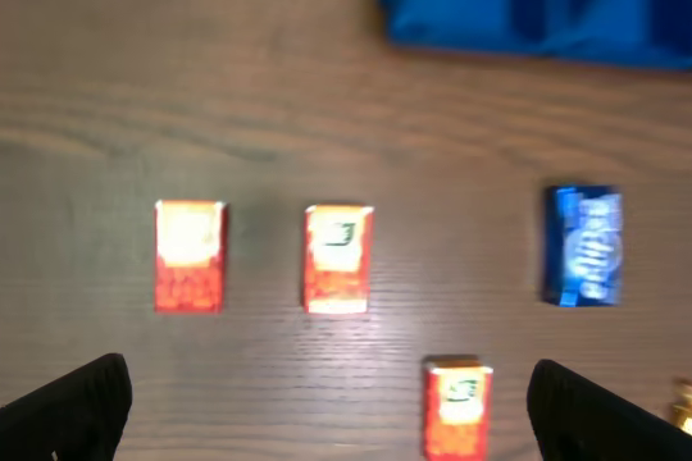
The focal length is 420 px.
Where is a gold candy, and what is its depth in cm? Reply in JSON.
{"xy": [688, 404], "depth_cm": 29.6}
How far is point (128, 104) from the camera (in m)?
0.24
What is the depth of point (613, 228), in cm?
25.8
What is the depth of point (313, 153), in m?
0.26
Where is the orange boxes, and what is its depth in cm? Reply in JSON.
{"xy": [190, 256], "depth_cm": 23.0}
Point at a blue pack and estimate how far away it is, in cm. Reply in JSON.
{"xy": [581, 246], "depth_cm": 25.7}
